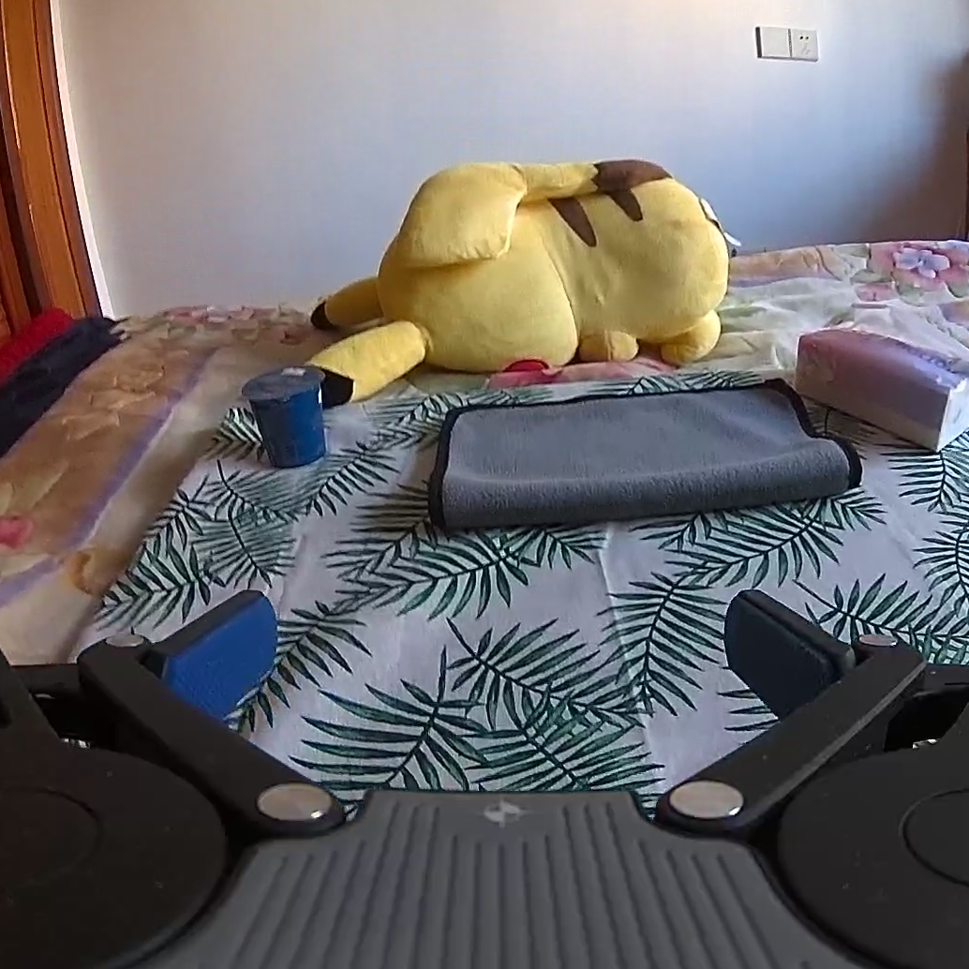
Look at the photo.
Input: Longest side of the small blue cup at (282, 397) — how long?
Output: Roughly 7.8 cm
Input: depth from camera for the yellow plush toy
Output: Roughly 70.1 cm
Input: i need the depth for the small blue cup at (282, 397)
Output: Roughly 50.8 cm
